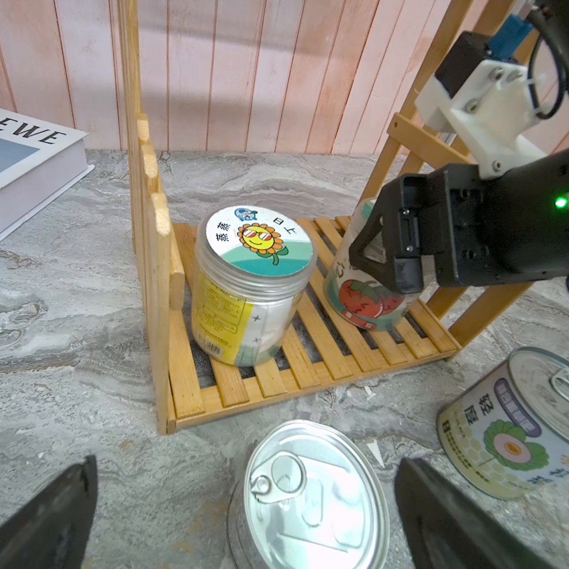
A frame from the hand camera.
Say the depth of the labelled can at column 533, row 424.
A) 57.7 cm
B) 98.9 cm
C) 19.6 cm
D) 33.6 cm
C
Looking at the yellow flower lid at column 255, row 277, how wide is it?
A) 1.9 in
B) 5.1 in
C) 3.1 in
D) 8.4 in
C
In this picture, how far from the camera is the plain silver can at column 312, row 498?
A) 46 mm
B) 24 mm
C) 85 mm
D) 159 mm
D
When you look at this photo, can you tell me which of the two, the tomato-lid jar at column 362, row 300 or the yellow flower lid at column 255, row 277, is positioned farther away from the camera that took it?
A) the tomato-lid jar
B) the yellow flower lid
A
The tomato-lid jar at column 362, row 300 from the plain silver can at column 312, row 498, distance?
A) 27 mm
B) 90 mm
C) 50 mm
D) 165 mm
D
